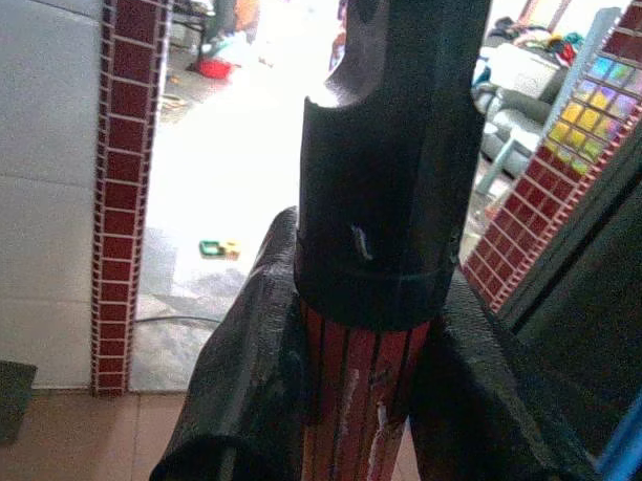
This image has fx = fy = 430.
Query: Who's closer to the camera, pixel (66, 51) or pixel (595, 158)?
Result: pixel (66, 51)
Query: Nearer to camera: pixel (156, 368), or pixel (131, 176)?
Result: pixel (131, 176)
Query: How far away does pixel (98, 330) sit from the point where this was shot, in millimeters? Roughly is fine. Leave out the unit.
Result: 785
